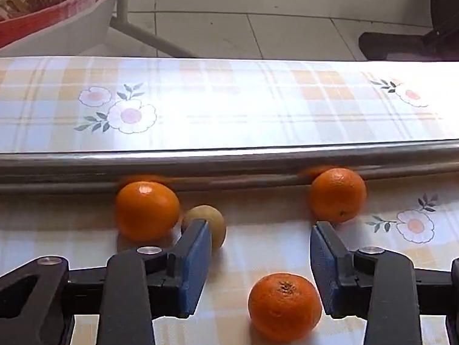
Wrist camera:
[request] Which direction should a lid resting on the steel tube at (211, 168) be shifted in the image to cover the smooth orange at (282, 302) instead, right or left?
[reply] Right
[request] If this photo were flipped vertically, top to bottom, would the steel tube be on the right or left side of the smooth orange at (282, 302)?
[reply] Left
